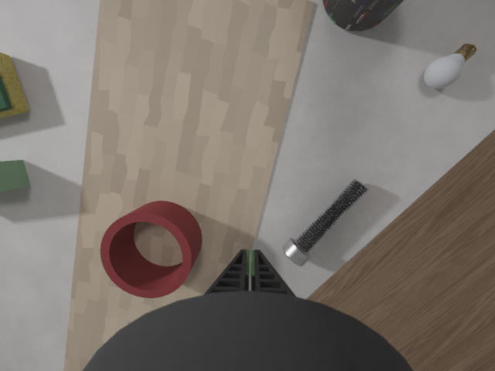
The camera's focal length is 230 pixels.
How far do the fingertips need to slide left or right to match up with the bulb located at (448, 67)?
Right: 0.184 m
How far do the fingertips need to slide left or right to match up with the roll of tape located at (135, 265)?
Left: 0.135 m
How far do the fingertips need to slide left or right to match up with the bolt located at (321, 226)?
Right: 0.078 m
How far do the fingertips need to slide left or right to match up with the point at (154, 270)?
Left: 0.116 m
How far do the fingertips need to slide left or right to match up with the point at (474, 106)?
Right: 0.239 m
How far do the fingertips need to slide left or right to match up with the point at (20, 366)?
Left: 0.329 m
